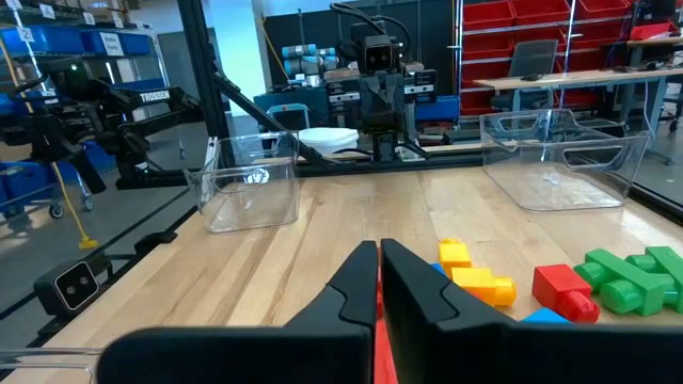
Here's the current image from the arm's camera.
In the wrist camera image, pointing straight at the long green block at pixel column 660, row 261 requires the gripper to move down.
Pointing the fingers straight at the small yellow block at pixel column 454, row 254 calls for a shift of 0.108 meters to the right and 0.137 meters down.
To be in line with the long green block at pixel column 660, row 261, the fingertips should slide 0.293 meters to the right.
